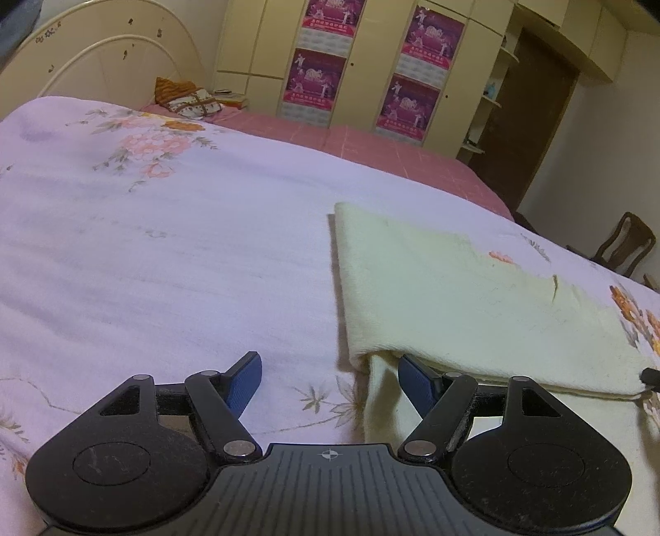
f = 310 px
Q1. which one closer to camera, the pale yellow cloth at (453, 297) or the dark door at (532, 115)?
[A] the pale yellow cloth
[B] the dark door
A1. A

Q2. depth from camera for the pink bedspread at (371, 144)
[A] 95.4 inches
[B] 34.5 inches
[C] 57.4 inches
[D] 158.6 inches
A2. C

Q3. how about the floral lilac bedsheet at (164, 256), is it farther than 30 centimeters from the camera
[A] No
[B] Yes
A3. A

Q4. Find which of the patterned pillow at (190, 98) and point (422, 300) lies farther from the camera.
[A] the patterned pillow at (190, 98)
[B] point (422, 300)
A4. A

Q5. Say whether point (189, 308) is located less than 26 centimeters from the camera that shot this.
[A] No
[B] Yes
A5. B

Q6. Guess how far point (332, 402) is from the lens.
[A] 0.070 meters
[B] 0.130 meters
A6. B

